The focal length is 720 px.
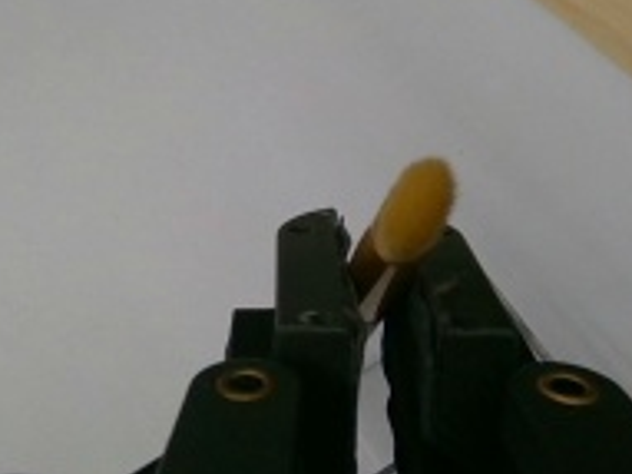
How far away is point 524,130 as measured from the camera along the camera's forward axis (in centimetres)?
29.7

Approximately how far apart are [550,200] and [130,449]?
185 mm

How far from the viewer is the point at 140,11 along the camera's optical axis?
345 mm

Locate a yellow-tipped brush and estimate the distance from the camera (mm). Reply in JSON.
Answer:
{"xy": [405, 220], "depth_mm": 82}

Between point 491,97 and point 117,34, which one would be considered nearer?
point 491,97

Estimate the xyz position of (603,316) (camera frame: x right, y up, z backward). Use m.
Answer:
(0.104, -0.029, -0.265)

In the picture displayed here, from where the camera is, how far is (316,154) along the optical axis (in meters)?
0.302

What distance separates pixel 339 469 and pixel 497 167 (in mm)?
230

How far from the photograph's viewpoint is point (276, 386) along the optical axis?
7.1cm

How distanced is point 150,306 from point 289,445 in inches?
9.02

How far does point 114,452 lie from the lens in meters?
0.262

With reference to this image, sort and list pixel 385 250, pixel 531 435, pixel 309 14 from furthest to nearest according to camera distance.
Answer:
pixel 309 14, pixel 385 250, pixel 531 435

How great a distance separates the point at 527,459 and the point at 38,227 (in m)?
0.276

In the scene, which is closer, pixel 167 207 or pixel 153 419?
pixel 153 419

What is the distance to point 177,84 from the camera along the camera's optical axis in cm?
32.5

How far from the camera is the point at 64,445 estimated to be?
265 mm

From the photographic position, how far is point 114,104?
0.325 m

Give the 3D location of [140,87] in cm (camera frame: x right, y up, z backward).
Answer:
(-8.1, 6.9, -32.7)
